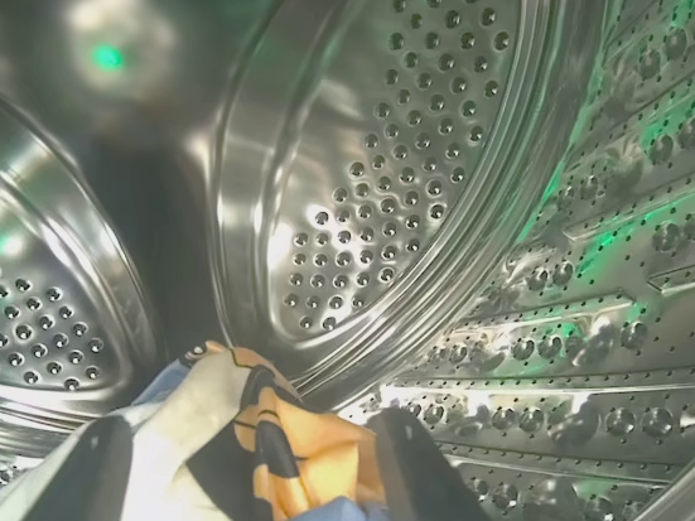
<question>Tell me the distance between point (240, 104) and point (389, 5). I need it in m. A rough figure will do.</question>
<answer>around 0.10 metres</answer>
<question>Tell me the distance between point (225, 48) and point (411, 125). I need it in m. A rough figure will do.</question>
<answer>around 0.12 metres</answer>
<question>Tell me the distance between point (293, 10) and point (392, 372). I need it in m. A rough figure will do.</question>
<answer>around 0.22 metres</answer>
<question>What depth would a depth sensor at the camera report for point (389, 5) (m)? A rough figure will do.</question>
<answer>around 0.36 metres</answer>
